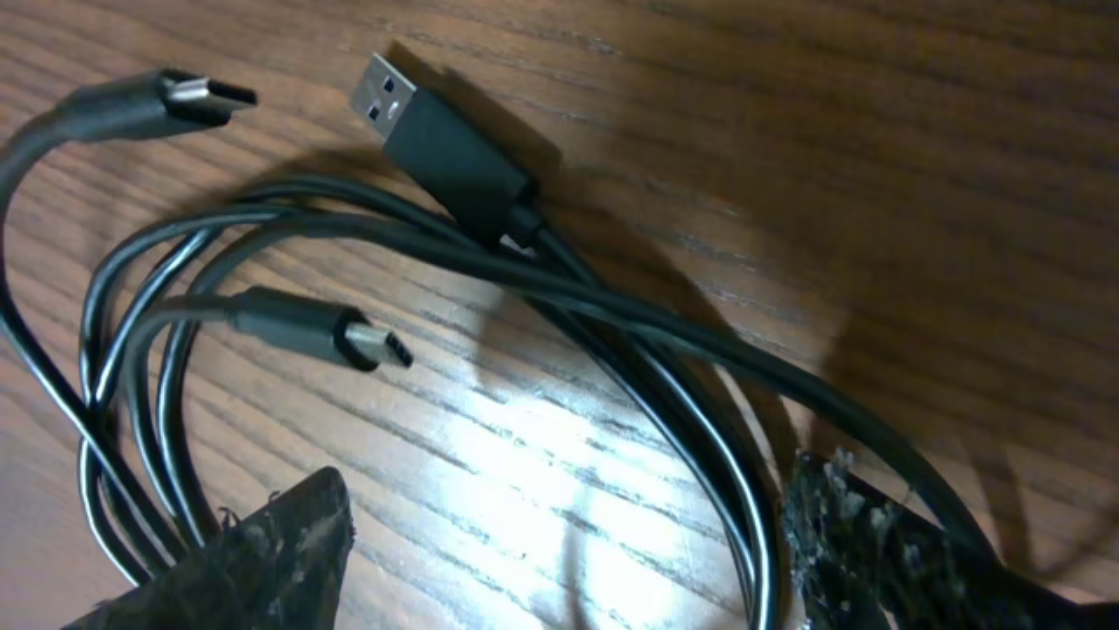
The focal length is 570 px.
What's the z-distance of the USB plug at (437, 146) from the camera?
10.6 centimetres

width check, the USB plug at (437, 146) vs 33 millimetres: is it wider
No

